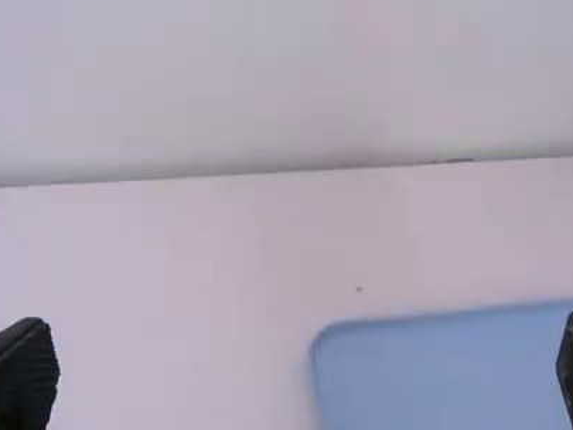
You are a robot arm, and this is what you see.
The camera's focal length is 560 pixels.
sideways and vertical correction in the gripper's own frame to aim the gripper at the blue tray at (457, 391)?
Move 11.4 centimeters right and 27.3 centimeters down.
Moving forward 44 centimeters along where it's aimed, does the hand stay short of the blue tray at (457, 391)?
no
